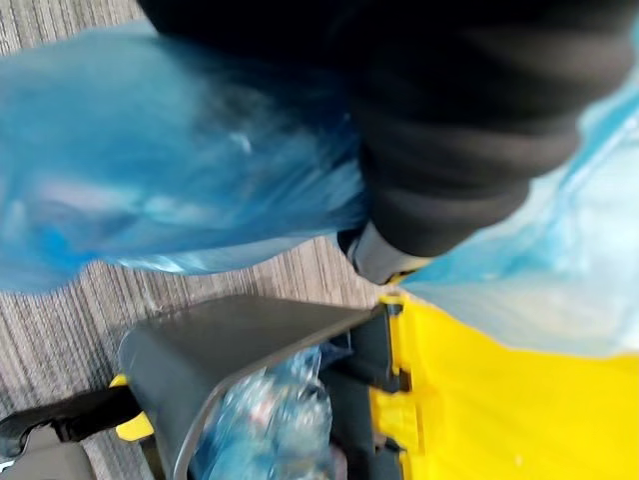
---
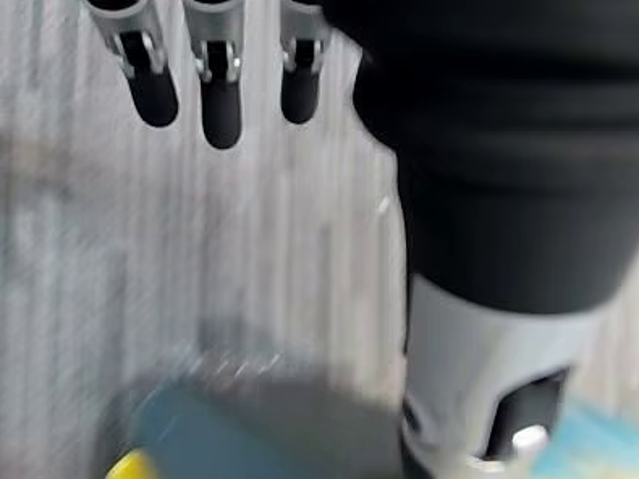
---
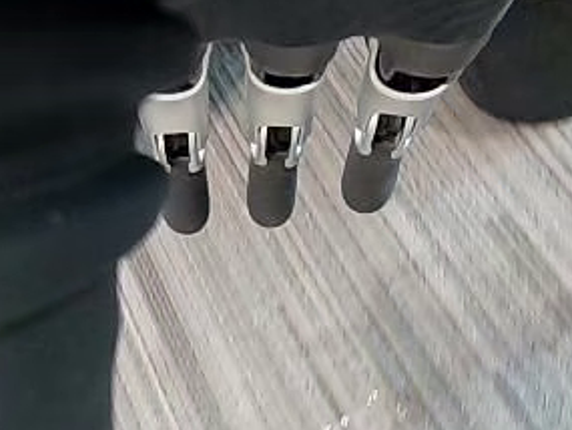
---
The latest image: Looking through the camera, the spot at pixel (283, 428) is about 619mm away.
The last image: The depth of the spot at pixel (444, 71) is 117mm.
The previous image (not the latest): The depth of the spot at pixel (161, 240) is 592mm.
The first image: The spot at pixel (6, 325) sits 428mm from the camera.
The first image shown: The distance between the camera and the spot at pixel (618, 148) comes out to 81mm.
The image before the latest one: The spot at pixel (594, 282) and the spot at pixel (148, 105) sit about 148mm from each other.
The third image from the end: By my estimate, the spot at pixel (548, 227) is 85mm from the camera.
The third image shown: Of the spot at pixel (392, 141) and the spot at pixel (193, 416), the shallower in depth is the spot at pixel (392, 141).
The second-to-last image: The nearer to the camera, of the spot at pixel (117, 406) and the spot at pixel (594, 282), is the spot at pixel (594, 282).
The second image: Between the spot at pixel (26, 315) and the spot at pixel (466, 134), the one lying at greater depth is the spot at pixel (26, 315).
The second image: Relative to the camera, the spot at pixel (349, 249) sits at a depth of 758mm.
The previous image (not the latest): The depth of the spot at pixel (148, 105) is 172mm.
